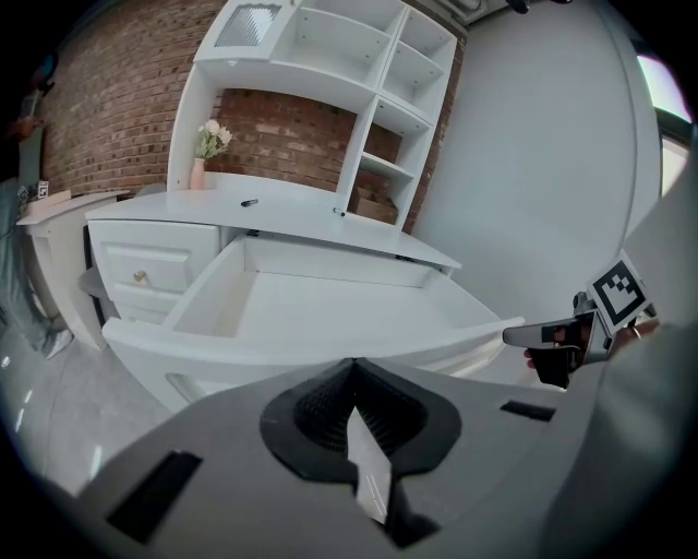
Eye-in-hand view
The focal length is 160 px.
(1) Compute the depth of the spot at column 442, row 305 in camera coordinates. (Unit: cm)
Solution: Approximately 44.7 cm.
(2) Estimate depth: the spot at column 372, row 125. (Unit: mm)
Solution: Looks like 699 mm.
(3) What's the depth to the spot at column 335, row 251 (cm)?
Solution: Maybe 36.1 cm.
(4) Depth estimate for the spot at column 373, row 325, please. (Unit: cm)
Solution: Roughly 29.4 cm.
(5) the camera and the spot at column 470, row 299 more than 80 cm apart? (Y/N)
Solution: N
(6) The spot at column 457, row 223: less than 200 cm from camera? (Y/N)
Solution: Y
